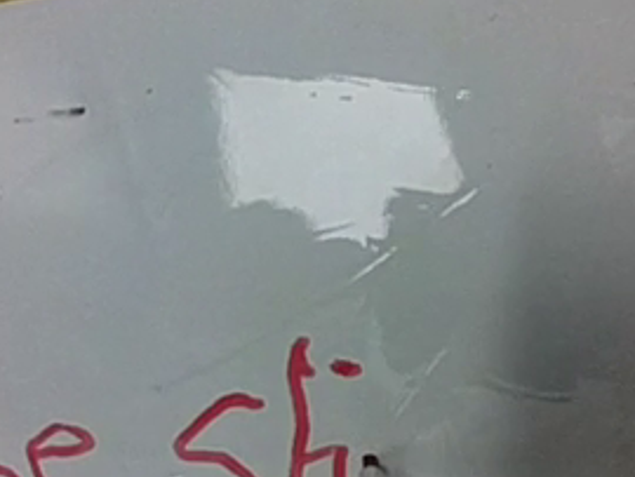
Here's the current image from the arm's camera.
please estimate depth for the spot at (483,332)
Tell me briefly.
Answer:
The spot at (483,332) sits about 0.138 m away.
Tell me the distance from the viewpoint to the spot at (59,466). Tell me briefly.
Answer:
About 0.168 m from the camera.
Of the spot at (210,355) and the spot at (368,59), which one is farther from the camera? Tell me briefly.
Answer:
The farther one is the spot at (210,355).
